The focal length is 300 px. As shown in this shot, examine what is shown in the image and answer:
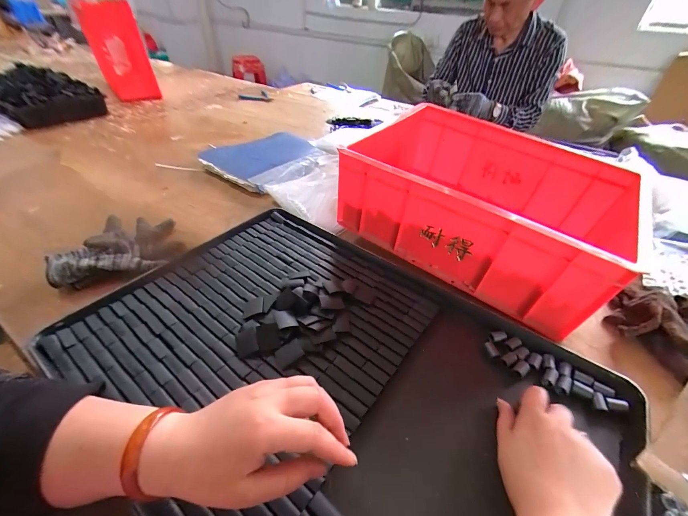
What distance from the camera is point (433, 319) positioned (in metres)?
0.41

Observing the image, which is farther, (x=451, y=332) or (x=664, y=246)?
(x=664, y=246)

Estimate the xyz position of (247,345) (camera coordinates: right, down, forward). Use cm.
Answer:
(-11.7, 10.6, 36.8)

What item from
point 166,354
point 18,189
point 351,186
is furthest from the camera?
point 18,189

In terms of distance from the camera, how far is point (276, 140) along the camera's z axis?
2.845ft

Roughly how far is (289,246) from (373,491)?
1.171 feet

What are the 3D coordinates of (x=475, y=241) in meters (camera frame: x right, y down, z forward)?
(0.179, -0.022, 0.415)

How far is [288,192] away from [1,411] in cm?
48.7

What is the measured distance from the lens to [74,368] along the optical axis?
0.35 m

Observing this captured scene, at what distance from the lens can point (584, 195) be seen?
54.0 cm

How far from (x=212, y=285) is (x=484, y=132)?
54.2cm

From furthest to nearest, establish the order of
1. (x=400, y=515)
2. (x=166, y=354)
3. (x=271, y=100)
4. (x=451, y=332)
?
(x=271, y=100)
(x=451, y=332)
(x=166, y=354)
(x=400, y=515)

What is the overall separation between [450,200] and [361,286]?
0.17 meters

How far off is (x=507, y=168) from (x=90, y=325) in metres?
0.71

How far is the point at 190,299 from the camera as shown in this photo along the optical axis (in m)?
0.42

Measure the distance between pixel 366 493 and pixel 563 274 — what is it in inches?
12.70

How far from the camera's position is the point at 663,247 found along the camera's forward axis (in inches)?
20.29

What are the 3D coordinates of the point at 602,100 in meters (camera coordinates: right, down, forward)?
(1.669, -1.015, 1.963)

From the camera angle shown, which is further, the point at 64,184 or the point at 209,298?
the point at 64,184

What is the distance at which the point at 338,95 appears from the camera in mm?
1688

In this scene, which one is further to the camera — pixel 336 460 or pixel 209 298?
pixel 209 298

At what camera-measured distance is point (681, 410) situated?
0.30 m

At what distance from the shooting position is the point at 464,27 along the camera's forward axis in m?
1.28
